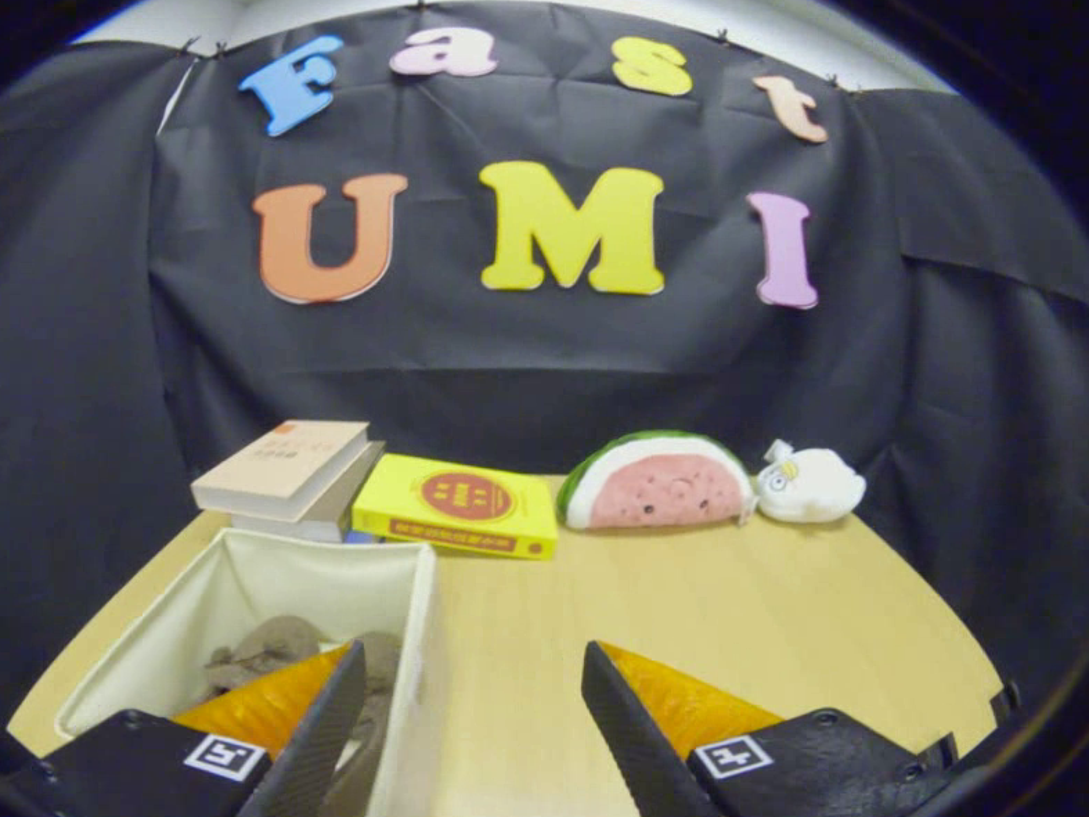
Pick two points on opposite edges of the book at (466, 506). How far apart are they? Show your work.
Actual span: about 26.6 cm
Endpoints: (360, 491), (556, 520)
Apparent span = sqrt((556 - 360)^2 + (520 - 491)^2) = 198 px
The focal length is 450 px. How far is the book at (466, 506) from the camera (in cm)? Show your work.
Depth = focal length * actual span / apparent span = 450 * 26.6 / 198 = 60.5 cm
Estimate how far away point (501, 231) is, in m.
0.767
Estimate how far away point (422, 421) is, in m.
0.903
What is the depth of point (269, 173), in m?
0.721
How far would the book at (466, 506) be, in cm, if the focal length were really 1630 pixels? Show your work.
Depth = focal length * actual span / apparent span = 1630 * 26.6 / 198 = 219.0 cm
